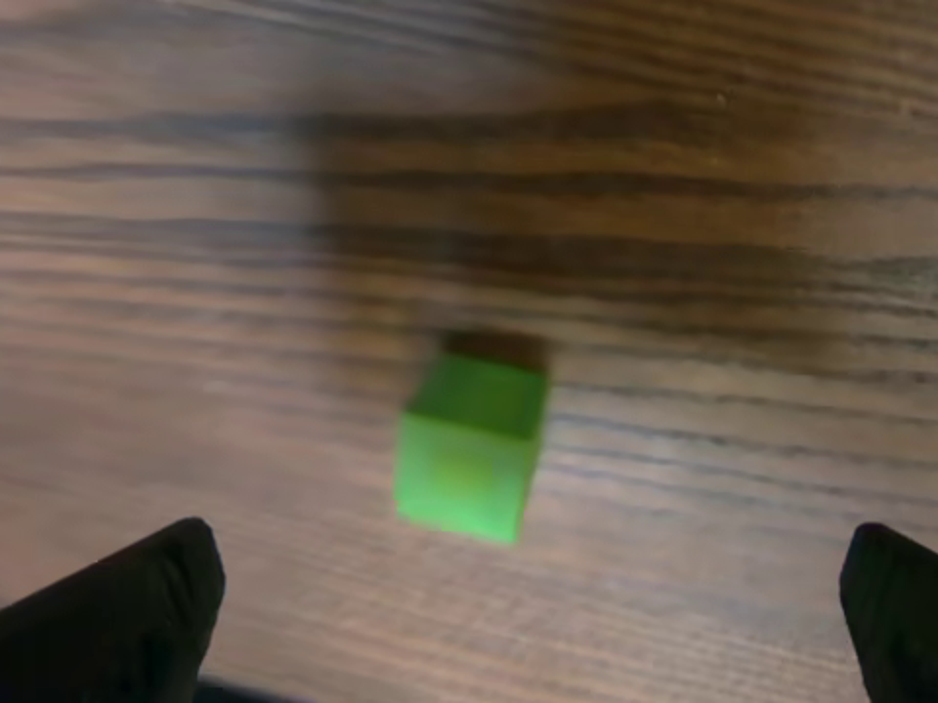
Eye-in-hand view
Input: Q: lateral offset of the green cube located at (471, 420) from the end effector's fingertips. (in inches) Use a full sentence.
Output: The off-center distance of the green cube located at (471, 420) from the gripper centerline is 0.5 in to the left.
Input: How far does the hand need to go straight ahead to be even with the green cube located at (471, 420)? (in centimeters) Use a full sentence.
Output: Along the tool axis, the green cube located at (471, 420) sits beyond the tool tip by 2.5 cm.
